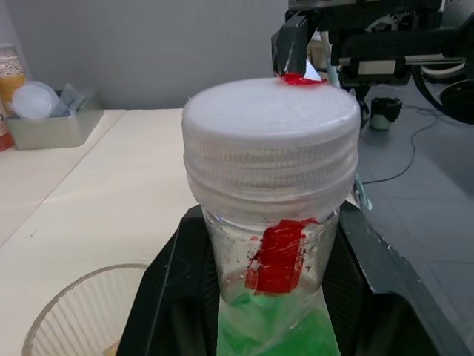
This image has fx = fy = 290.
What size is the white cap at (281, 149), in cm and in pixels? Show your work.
Actual span ≈ 3.4 cm
Edges: (185, 153), (356, 146)
Apparent span = √((356 - 185)² + (153 - 146)²) = 171 px
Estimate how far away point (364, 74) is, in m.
0.170
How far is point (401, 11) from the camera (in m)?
0.148
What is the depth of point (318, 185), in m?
0.054
